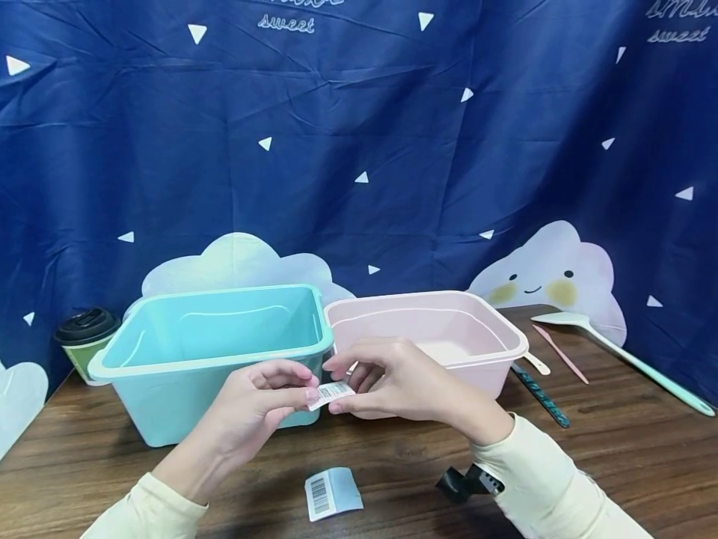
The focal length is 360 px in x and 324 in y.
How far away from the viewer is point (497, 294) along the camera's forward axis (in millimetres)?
819

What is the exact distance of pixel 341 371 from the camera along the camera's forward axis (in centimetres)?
38.8

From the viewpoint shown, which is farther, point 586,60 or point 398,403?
point 586,60

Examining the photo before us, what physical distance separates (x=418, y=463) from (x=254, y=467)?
20.6 cm

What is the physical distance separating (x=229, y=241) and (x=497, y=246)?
502 millimetres

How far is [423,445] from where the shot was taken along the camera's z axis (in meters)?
0.486

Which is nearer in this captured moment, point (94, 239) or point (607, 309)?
point (94, 239)

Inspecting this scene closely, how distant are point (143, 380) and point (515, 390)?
0.543 metres

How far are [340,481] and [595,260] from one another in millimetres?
647

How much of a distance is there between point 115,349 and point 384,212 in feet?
1.581

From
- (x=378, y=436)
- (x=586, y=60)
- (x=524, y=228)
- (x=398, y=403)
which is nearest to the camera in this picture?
(x=398, y=403)

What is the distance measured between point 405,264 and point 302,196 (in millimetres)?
253

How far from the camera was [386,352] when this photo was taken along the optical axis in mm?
337

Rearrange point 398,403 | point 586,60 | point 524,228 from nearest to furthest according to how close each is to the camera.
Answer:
1. point 398,403
2. point 586,60
3. point 524,228

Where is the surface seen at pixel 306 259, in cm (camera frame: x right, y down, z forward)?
(-10.3, -2.2, 69.0)

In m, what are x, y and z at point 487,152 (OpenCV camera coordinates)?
(0.222, -0.224, 0.622)

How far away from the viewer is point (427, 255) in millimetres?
709

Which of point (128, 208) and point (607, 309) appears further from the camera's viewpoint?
point (607, 309)

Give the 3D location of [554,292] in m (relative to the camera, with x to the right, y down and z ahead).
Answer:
(0.449, 0.060, 0.835)

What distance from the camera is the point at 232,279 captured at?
0.640 m

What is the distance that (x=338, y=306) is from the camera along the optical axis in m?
0.600

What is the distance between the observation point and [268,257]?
2.121 feet

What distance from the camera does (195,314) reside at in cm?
60.0
